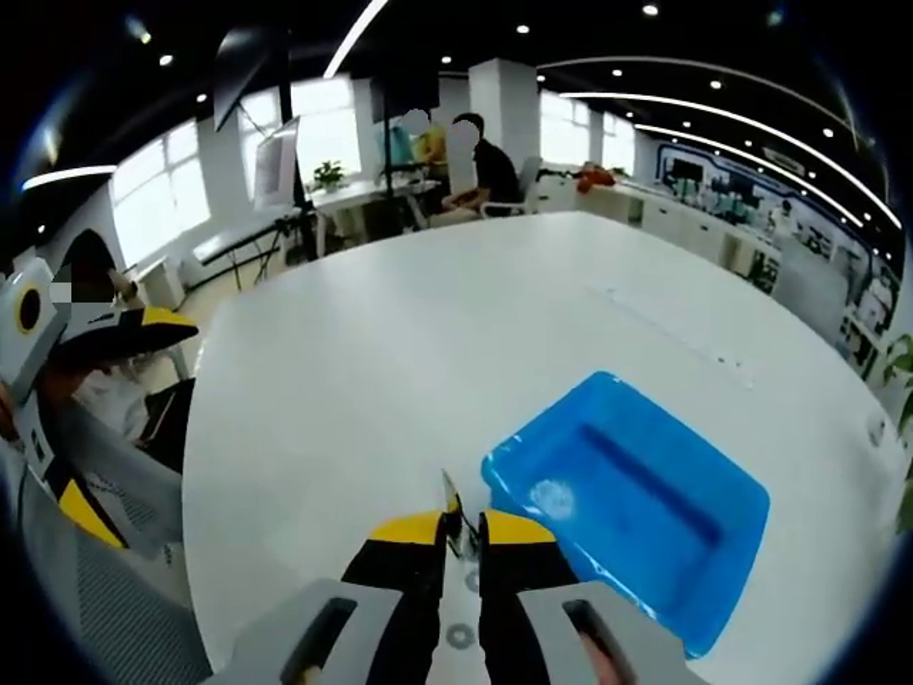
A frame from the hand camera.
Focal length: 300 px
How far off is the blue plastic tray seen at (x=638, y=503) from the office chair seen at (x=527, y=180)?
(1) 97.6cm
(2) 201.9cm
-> (2)
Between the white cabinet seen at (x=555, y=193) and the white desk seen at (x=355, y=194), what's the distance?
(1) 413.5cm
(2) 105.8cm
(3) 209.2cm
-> (3)
